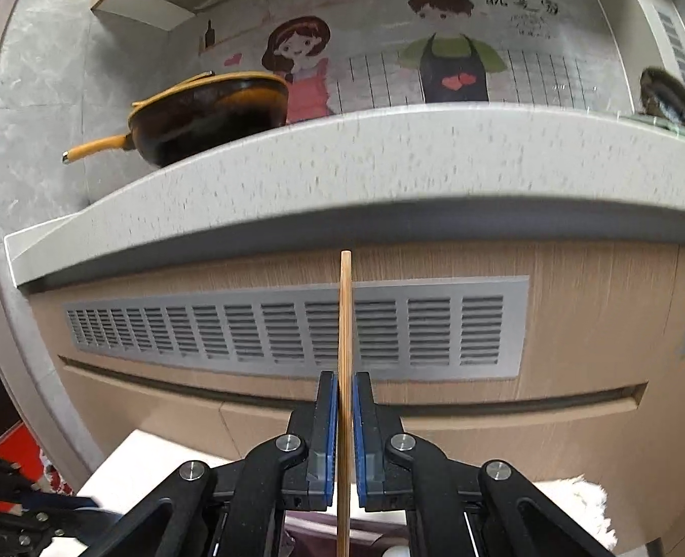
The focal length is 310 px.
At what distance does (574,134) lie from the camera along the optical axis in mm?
128

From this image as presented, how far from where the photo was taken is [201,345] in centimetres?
27.3

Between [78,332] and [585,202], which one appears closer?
[585,202]

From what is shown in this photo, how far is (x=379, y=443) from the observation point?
77mm

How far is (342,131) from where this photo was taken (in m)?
0.164

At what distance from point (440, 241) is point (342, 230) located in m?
0.065

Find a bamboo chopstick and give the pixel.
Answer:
(346, 322)

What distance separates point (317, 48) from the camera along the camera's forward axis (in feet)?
2.164

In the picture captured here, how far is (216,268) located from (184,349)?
0.344 feet

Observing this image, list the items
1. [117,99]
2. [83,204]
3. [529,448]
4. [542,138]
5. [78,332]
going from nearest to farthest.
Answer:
[542,138], [529,448], [78,332], [83,204], [117,99]

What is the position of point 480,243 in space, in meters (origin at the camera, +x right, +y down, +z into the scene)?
(0.089, -0.024, 0.188)

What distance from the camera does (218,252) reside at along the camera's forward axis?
0.238m

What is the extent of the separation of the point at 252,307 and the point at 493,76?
76.3 cm

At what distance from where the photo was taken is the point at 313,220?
0.693 feet

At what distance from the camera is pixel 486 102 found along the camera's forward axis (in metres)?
0.609

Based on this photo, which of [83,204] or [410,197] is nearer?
[410,197]

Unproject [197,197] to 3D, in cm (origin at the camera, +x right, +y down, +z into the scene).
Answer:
(-10.2, -5.9, 19.9)

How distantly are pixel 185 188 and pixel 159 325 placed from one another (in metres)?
0.159
